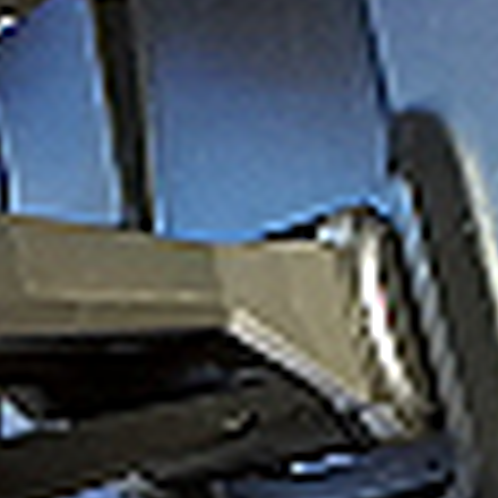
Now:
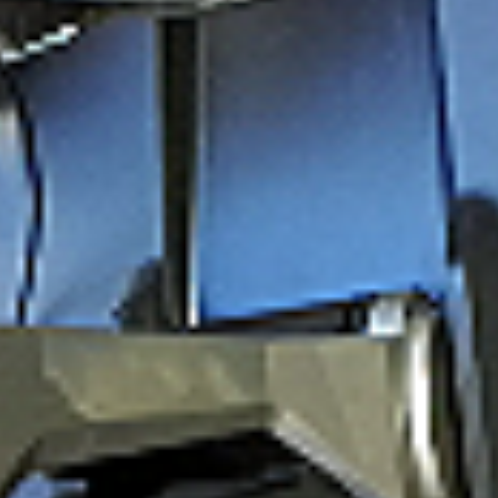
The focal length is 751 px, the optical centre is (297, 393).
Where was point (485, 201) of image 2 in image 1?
[422, 116]
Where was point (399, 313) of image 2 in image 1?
[347, 224]
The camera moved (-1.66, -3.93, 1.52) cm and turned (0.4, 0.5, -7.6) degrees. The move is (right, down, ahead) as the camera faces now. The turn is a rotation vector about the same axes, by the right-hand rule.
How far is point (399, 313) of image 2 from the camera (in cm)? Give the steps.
In image 1: (347, 224)
Lens distortion: small
Without the rotation = (347, 224) rotated by (-0.4, -0.5, 7.6) degrees = (362, 237)
Parallax in y = 237 - 313 = -76 px
Pixels from centre = 237 - 393 = -156 px
Depth = (focal length * move down - pixels from centre * move ahead) / parallax = (751 * (-3.93) - (-156) * 1.52) / (-76) = (-2951.43 - (-237.12)) / (-76) = -2714.31 / (-76) = 35.7 cm
